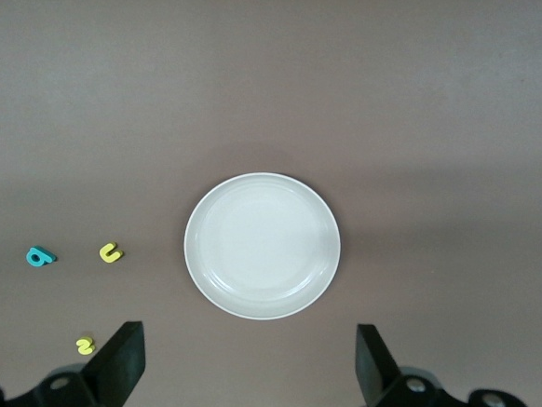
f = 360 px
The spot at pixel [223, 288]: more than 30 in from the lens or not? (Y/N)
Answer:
N.
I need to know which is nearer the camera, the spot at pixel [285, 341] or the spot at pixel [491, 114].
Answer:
Of the spot at pixel [491, 114] and the spot at pixel [285, 341], the one nearer the lens is the spot at pixel [491, 114].
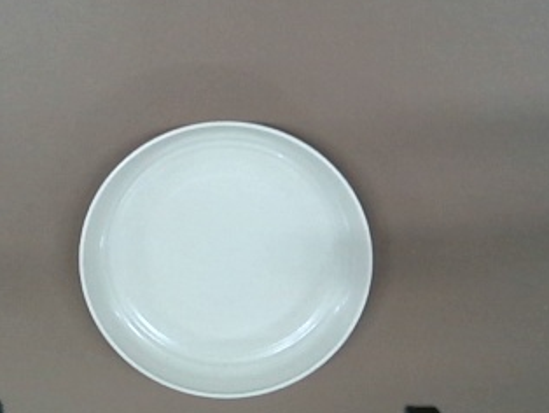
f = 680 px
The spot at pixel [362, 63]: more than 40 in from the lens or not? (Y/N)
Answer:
N.
